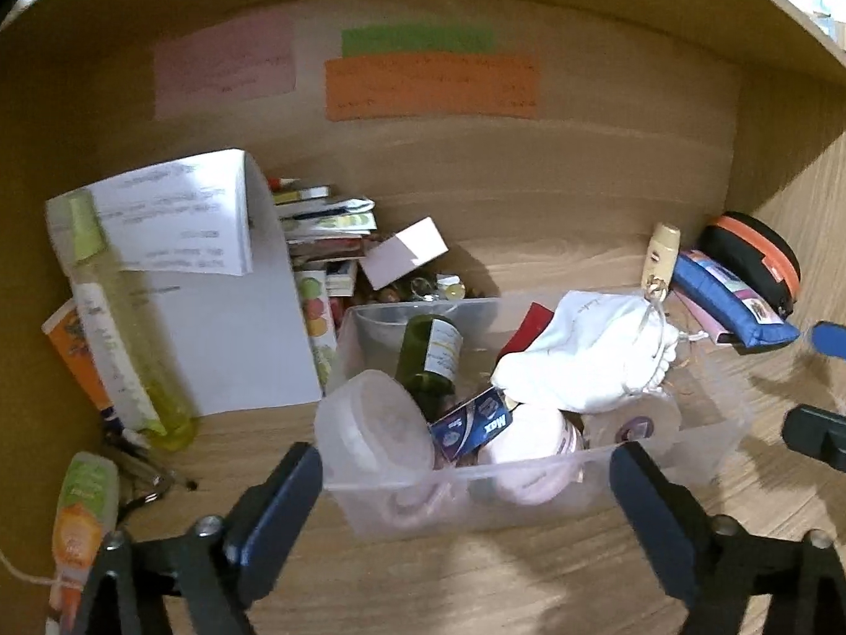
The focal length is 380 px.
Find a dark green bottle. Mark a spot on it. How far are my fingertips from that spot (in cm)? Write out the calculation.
Where the fingertips would meet: pixel (467, 445), depth ≈ 13.1 cm
Dark green bottle: pixel (430, 345), depth ≈ 24.5 cm
Forward = object depth − fingertip depth = 24.5 − 13.1 = 11.4 cm
Right of the fingertips ≈ -2.4 cm
Down from the fingertips ≈ -3.5 cm
Straight-line distance = √(forward² + right² + down²) = √(11.4² + (-2.4)² + (-3.5)²) = 12.2 cm
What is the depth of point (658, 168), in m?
0.388
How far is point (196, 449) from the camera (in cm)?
24.2
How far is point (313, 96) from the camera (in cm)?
26.1
